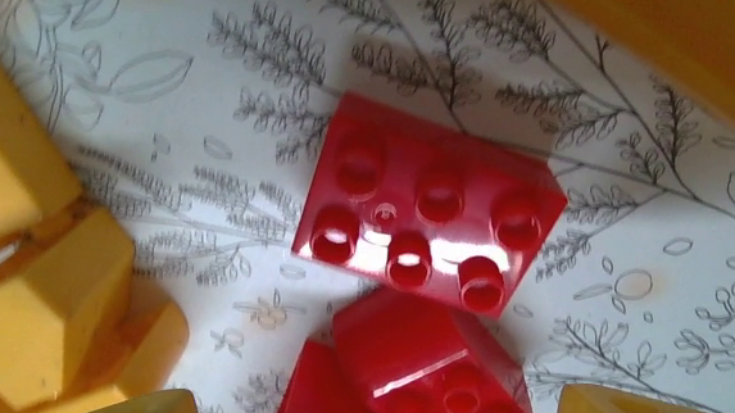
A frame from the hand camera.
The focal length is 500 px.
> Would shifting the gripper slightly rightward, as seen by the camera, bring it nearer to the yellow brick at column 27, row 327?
no
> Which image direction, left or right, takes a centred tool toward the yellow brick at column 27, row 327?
left
